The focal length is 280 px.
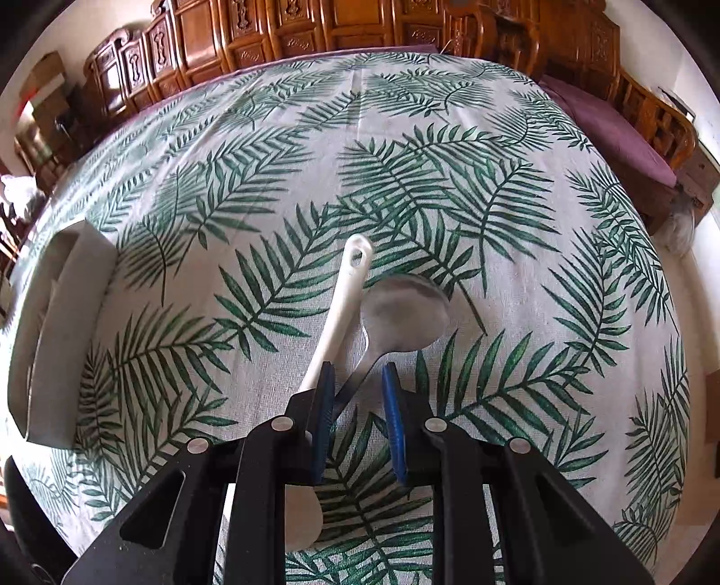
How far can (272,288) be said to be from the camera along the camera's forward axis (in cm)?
15.7

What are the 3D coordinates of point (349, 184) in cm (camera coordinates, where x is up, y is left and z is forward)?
(8.7, 0.6, 18.9)

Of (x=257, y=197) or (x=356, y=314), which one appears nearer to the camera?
(x=356, y=314)

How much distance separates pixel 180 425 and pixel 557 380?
21.3 cm

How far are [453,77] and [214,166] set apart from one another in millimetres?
350

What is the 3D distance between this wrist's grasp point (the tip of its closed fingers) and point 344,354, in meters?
0.016

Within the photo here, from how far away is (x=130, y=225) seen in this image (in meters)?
0.210

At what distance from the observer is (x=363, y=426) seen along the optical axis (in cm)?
12.1

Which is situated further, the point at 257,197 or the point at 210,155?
the point at 210,155

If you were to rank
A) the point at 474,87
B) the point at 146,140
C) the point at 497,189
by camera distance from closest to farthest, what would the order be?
the point at 497,189, the point at 474,87, the point at 146,140

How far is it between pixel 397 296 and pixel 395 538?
0.402 ft

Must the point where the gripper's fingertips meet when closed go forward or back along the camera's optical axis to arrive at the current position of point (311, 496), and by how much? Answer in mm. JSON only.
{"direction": "back", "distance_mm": 36}

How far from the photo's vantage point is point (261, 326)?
148mm

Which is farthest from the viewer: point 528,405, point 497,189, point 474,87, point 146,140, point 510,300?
point 146,140

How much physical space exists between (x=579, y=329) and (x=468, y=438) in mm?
118

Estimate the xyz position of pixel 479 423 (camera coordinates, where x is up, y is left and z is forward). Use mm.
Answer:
(-57, -58, 116)

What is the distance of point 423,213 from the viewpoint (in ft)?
0.564

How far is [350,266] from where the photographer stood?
14.7 centimetres

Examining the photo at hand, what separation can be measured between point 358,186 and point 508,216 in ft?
0.358

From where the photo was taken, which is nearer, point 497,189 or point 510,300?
point 510,300

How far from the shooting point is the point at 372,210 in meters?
0.176

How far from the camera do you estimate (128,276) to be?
0.585 ft

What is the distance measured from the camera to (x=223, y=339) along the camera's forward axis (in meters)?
0.146

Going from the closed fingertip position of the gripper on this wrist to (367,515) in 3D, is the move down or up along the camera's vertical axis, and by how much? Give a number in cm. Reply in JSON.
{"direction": "down", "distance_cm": 6.2}

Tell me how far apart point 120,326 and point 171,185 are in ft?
0.524

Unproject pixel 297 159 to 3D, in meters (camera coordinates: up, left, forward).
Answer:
(0.123, 0.052, 0.210)

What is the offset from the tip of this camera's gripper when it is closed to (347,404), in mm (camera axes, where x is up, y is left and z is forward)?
(-11, 6, -3)
